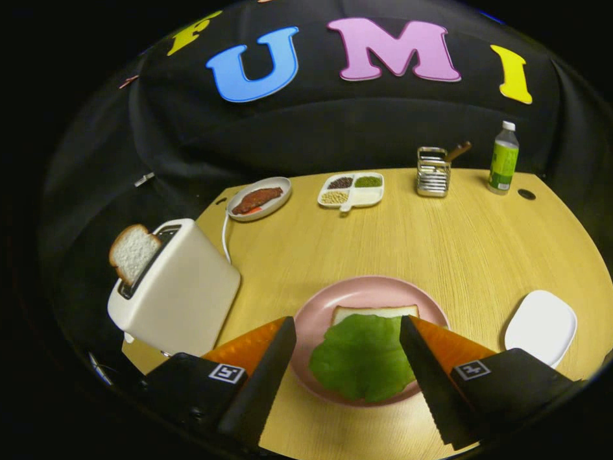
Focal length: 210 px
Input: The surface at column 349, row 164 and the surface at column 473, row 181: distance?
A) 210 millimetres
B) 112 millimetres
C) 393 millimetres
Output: C
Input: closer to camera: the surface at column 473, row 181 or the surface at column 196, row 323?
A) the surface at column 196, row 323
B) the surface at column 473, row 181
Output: A
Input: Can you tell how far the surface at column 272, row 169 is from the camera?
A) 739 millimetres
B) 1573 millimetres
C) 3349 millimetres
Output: A
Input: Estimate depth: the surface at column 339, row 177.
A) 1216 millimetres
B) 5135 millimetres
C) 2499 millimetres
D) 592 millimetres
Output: D
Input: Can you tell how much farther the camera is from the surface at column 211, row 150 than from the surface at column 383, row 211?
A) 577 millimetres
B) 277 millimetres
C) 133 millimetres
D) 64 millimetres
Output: B
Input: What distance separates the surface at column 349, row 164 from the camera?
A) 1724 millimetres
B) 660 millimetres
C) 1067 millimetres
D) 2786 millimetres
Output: B
